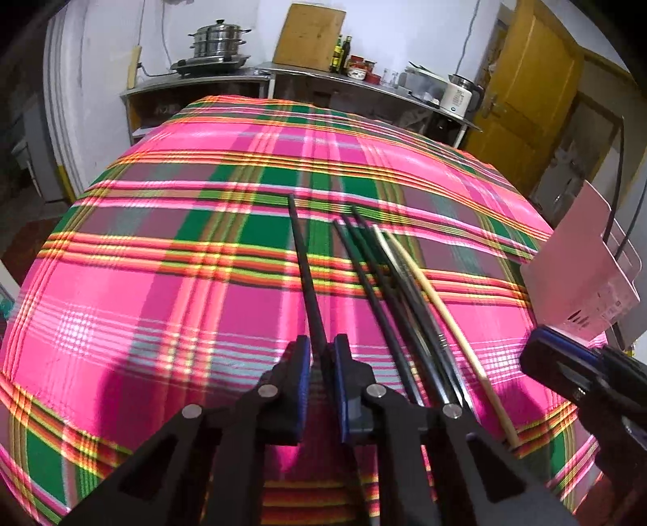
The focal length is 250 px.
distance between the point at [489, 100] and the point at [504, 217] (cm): 128
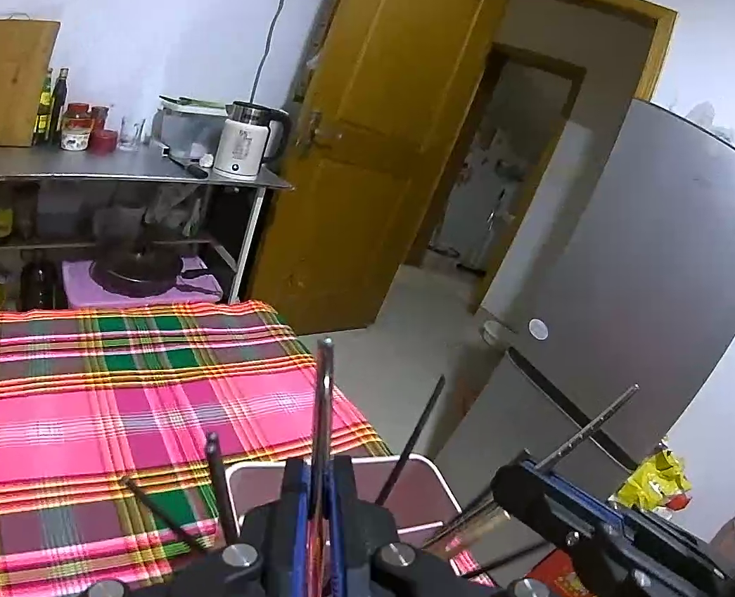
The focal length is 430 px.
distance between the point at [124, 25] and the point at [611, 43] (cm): 279
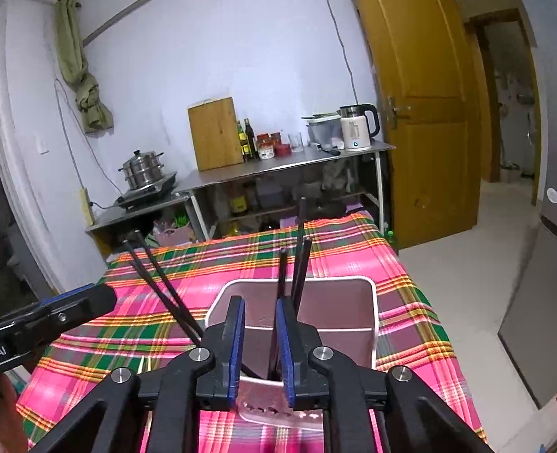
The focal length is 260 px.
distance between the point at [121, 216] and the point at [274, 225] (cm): 96
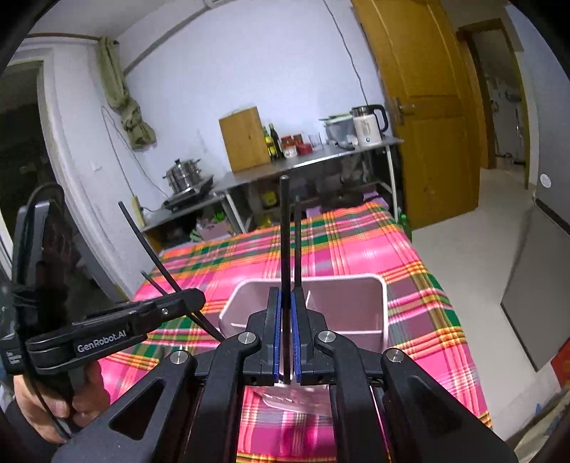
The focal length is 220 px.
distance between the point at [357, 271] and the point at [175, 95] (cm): 179
